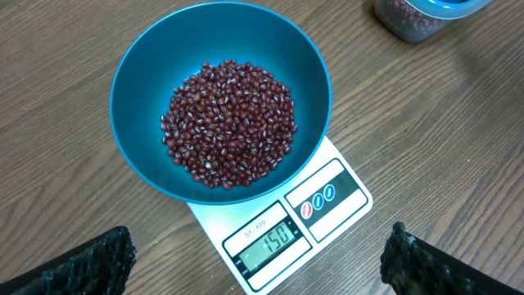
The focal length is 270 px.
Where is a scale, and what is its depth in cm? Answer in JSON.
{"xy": [268, 232], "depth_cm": 25.4}
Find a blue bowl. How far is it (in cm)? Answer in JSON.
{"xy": [214, 32], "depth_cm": 24.5}
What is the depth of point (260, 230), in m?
0.25
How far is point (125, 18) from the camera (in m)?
0.34
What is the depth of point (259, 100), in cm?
24.6
